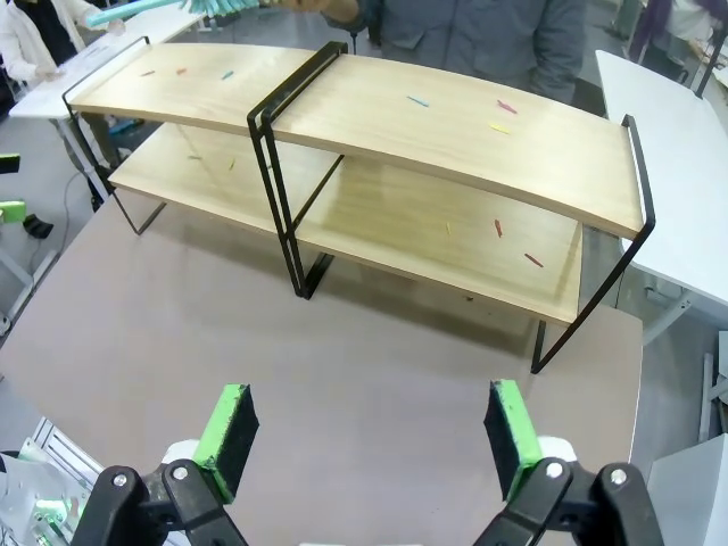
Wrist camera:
(1) Tell me the distance from the viewpoint to pixel x=373, y=163.
Solution: 64.0 cm
(2) Does pixel x=505, y=184 lie farther from the camera than pixel x=410, y=522? (Y/N)
Solution: N
(3) I'd like the distance from the camera to pixel x=93, y=300.
Solution: 69.6 cm
(4) distance from camera to pixel x=278, y=425?
Solution: 57.2 cm
(5) Check which of pixel x=54, y=173 and pixel x=686, y=424 is farther from the camera.
Solution: pixel x=54, y=173
(6) How far is it from pixel x=54, y=173 over to pixel x=410, y=522?
Solution: 304.7 cm
(7) So how far is pixel x=373, y=163 from pixel x=505, y=184?
Solution: 32.4 cm
